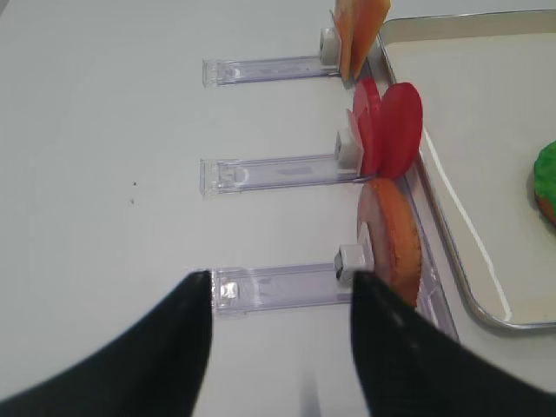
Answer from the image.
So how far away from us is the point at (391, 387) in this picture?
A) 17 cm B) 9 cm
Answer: B) 9 cm
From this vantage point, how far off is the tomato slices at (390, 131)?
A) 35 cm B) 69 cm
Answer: A) 35 cm
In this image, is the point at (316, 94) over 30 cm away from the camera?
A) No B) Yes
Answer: B) Yes
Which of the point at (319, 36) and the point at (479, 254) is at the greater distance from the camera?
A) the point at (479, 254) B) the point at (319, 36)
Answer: B) the point at (319, 36)
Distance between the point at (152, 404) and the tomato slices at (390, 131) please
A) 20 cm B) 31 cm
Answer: B) 31 cm
